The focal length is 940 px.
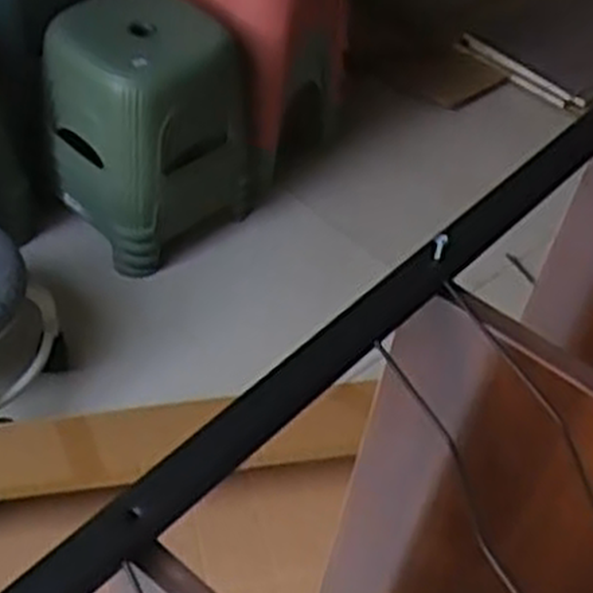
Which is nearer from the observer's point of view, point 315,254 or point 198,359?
point 198,359

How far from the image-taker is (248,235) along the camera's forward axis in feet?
5.848

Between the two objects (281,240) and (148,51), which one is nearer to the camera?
(148,51)

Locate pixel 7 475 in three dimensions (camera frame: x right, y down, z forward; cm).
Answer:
(-37.5, 23.1, 119.5)

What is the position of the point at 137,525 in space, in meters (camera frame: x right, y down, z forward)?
(-0.064, 0.092, 0.373)

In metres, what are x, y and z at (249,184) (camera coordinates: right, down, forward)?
(-0.089, -0.208, 1.790)

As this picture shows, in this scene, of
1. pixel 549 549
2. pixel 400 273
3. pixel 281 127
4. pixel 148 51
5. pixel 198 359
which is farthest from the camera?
pixel 281 127

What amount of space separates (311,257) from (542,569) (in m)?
1.299

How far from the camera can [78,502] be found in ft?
4.237

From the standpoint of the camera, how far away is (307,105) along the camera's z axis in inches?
70.96

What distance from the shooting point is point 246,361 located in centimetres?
168.3

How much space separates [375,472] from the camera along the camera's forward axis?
1087mm

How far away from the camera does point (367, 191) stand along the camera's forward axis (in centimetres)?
190.9

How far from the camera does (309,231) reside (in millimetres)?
1848

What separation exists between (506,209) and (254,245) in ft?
4.134

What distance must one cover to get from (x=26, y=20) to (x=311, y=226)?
0.633 m

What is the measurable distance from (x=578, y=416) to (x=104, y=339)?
1.161 m

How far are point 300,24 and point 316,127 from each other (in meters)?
0.221

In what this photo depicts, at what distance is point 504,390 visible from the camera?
505 mm

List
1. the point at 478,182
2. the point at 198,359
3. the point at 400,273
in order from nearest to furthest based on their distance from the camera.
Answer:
the point at 400,273, the point at 198,359, the point at 478,182

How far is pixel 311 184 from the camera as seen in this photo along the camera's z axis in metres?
1.873

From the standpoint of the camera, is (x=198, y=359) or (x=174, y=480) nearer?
(x=174, y=480)

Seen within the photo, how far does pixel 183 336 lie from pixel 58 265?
0.819 ft
